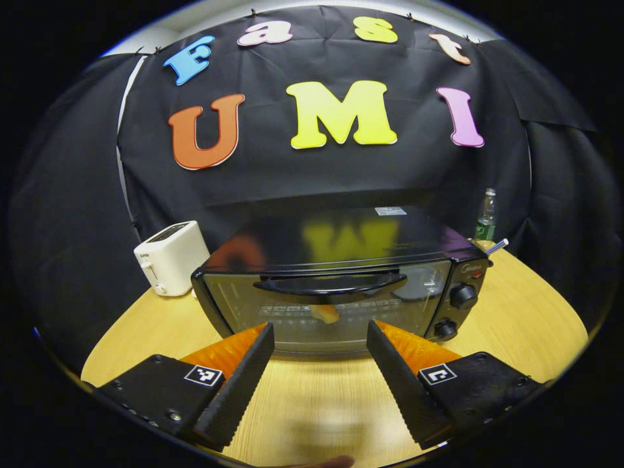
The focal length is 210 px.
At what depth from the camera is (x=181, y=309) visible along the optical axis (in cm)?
36.1

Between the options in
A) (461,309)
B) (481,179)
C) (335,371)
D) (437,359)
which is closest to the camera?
(437,359)

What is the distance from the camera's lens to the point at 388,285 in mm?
152

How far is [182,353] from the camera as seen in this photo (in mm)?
246

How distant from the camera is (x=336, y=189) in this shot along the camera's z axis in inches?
22.84

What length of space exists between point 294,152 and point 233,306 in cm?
49.9

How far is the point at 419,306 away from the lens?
0.585 ft

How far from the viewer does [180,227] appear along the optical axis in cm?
48.0

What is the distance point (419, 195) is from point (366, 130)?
27.6cm

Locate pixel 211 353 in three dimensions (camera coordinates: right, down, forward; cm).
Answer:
(-6.0, 7.8, 9.1)

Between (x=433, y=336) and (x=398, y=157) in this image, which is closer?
(x=433, y=336)

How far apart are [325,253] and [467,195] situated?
656 millimetres

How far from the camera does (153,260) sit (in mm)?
352

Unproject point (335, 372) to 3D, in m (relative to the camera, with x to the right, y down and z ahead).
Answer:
(0.029, 0.209, 0.216)

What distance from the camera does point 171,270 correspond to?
1.249 feet

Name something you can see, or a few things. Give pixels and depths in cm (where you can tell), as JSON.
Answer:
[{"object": "white toaster", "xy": [171, 257], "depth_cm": 38.4}, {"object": "wooden table", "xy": [312, 403]}, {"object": "black electric oven", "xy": [337, 279], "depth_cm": 16.0}]

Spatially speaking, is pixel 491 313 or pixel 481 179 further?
pixel 481 179

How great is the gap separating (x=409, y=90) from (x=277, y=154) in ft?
1.658
